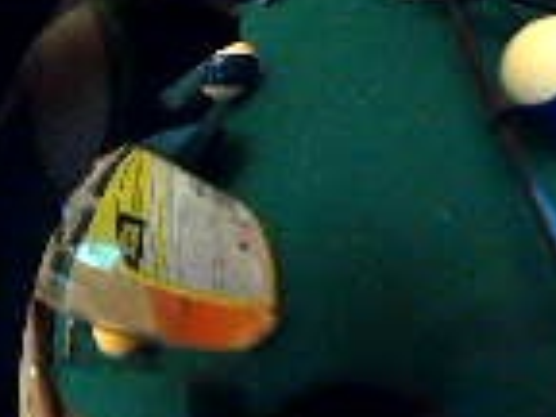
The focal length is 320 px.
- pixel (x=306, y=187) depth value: 0.201 meters
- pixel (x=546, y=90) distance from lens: 0.093 meters
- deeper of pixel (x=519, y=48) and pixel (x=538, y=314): Pixel (x=519, y=48)
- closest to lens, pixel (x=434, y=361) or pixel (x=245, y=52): Pixel (x=434, y=361)
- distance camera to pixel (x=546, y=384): 0.066 meters
